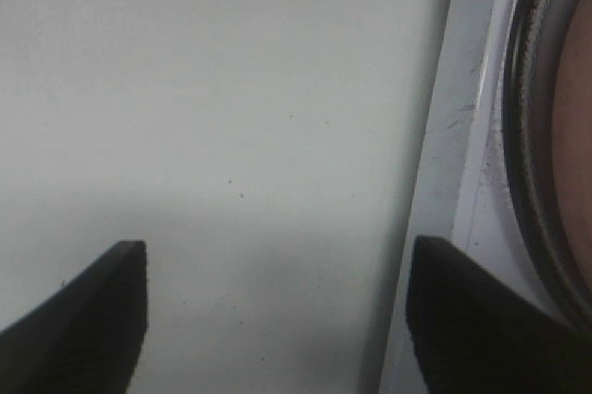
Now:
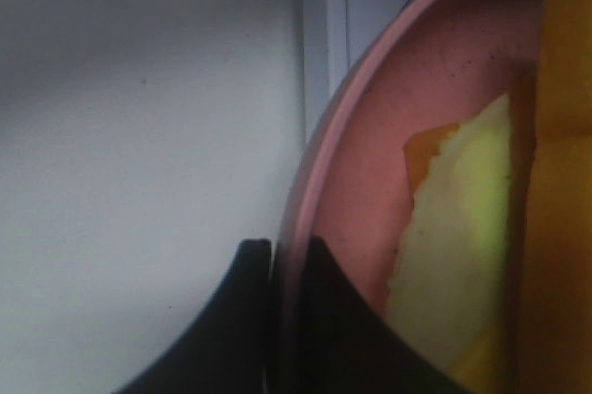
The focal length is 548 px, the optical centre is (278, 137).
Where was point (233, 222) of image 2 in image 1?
[366, 43]
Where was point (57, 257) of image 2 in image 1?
[206, 34]
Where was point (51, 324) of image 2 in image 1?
[192, 96]
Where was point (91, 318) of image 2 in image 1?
[229, 100]
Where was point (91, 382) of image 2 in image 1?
[221, 158]
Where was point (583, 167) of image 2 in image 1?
out of view
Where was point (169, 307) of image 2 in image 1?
[298, 109]
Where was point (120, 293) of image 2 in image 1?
[257, 84]
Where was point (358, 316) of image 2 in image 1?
on the gripper
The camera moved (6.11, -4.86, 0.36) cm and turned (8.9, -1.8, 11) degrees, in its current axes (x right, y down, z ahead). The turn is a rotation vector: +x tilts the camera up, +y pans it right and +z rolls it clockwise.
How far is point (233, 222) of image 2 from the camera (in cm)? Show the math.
Same point in image 1: (366, 43)
Lens distortion: small
Without the rotation = (366, 43) rotated by (-8.9, 1.8, -11) degrees = (371, 112)
Parallax in x = 371 − 233 = 138 px
Pixels from centre = 371 − 278 = 93 px
Depth = (focal length × move right − pixels from centre × move ahead) / parallax = (548 × 6.11 − 93 × 0.36) / 138 = (3348.28 − 33.48) / 138 = 3314.8 / 138 = 24.0 cm
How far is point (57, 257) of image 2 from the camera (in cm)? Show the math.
Same point in image 1: (206, 34)
Lens distortion: small
Without the rotation = (206, 34) rotated by (-8.9, 1.8, -11) degrees = (214, 134)
Parallax in x = 214 − 57 = 157 px
Pixels from centre = 214 − 278 = -64 px
Depth = (focal length × move right − pixels from centre × move ahead) / parallax = (548 × 6.11 − (-64) × 0.36) / 157 = (3348.28 − (-23.04)) / 157 = 3371.32 / 157 = 21.5 cm
